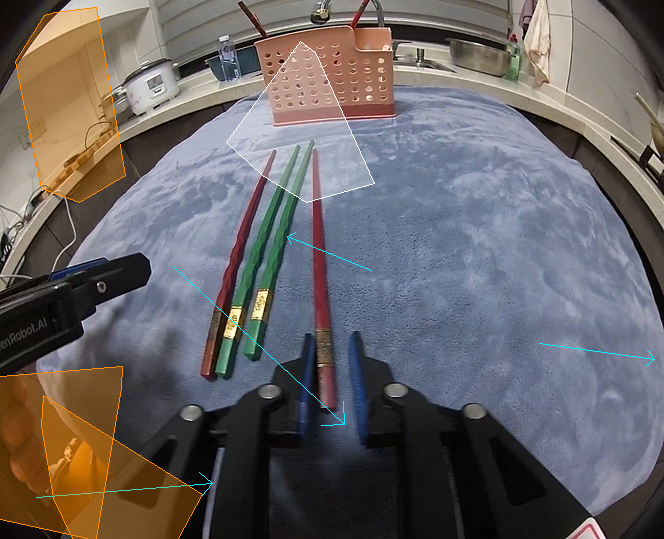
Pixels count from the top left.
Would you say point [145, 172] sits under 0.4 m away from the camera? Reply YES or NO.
NO

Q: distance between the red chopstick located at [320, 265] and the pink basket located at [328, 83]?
0.282 m or so.

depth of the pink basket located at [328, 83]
0.273 m from the camera.

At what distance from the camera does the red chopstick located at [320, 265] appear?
About 0.151 m from the camera.

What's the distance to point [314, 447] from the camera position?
0.093 m.

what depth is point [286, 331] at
Approximately 0.130 m.

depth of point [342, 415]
Its depth is about 0.102 m.

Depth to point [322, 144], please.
It's roughly 0.255 m from the lens.

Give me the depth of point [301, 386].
The depth is 0.083 m.

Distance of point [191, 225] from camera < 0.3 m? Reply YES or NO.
YES

